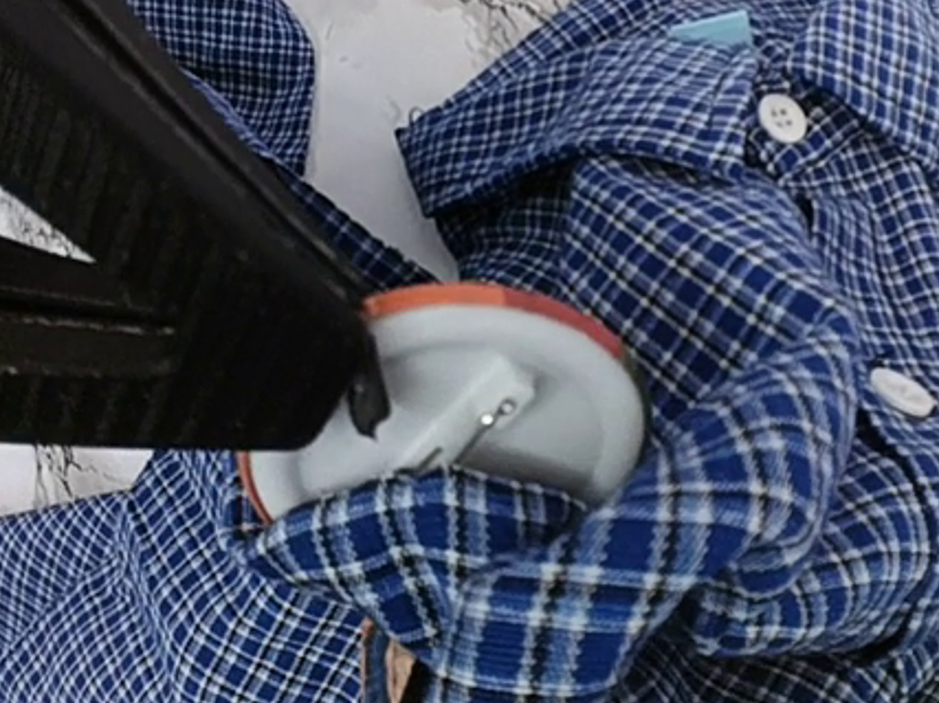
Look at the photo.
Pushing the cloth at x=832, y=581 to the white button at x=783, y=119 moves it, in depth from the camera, farther
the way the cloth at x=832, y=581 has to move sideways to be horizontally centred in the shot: left.
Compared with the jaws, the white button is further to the right in the image.
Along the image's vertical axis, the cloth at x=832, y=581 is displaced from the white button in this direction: down.
